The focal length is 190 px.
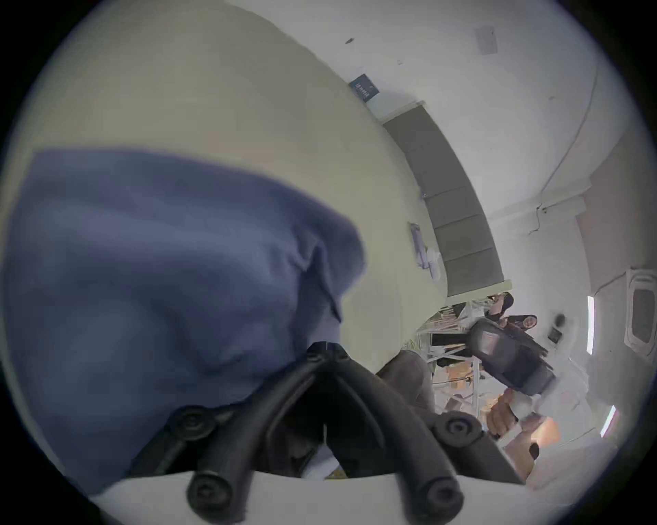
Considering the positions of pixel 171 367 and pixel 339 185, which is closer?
pixel 171 367

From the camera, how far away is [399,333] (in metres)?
0.331

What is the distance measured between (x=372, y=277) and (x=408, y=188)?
58.3 cm

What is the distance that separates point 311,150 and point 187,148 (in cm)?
16.9

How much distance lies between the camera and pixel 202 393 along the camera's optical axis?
0.303 feet

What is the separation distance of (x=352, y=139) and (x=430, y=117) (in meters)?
0.914

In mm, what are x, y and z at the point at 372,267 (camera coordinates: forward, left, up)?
(292, -66, -6)

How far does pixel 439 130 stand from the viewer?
31.72 inches

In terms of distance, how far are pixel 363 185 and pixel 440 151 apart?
2.707ft

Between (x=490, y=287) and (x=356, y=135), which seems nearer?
(x=356, y=135)

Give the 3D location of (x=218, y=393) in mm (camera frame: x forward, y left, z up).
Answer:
(99, 76, -89)

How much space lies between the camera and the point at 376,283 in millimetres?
295

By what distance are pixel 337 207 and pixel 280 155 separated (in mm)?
101

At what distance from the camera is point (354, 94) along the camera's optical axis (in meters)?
0.737

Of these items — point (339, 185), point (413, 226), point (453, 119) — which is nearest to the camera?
point (339, 185)

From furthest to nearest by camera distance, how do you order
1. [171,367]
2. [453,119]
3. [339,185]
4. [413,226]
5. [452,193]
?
[453,119] → [452,193] → [413,226] → [339,185] → [171,367]

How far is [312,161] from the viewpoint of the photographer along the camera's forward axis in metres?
0.230

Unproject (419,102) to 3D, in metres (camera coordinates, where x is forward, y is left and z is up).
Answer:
(0.872, -0.581, 1.034)

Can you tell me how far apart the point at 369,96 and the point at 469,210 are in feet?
2.875

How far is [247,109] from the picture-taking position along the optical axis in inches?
6.07

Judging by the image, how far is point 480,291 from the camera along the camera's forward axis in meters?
0.709

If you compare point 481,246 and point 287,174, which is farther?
point 481,246

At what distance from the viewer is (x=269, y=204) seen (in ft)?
0.526
